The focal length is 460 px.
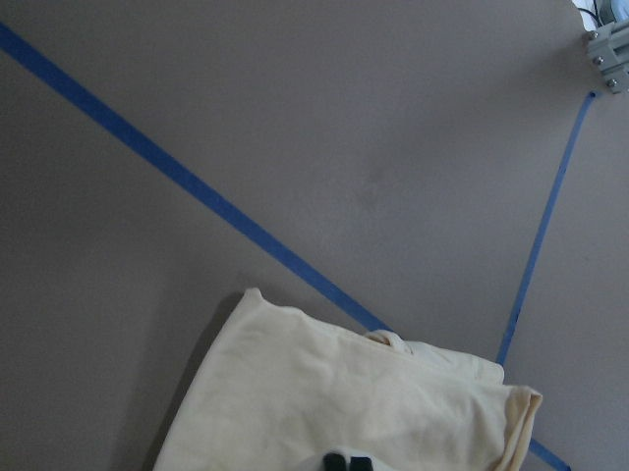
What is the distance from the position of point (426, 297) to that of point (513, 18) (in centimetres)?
28.2

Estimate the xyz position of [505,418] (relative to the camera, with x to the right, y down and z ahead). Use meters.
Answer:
(0.143, 0.136, 0.343)

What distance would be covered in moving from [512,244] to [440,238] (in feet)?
0.28

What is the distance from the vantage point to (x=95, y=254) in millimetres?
220

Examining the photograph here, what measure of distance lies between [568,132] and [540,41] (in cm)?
9.3

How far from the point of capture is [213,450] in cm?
23.5

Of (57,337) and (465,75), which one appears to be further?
(465,75)

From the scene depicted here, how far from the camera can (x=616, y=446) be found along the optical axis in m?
0.44

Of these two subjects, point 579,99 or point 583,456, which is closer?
point 583,456

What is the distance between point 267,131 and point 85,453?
0.633ft

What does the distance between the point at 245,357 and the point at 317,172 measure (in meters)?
0.12

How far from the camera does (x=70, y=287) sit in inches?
8.40

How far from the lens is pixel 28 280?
205 mm

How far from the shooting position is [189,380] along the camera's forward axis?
9.33 inches

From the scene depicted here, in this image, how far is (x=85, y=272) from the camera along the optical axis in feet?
0.71

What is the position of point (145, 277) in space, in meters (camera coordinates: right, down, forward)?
(-0.086, 0.020, 0.231)

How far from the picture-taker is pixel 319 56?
11.88 inches

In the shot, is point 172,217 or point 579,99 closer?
point 172,217

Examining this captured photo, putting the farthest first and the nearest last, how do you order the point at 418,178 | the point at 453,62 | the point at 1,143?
the point at 453,62, the point at 418,178, the point at 1,143

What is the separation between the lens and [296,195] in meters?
0.28

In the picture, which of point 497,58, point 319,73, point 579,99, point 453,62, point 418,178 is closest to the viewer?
point 319,73

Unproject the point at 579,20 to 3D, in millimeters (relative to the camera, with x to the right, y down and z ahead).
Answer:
(279, -231, 479)

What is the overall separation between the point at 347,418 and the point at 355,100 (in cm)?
20.7
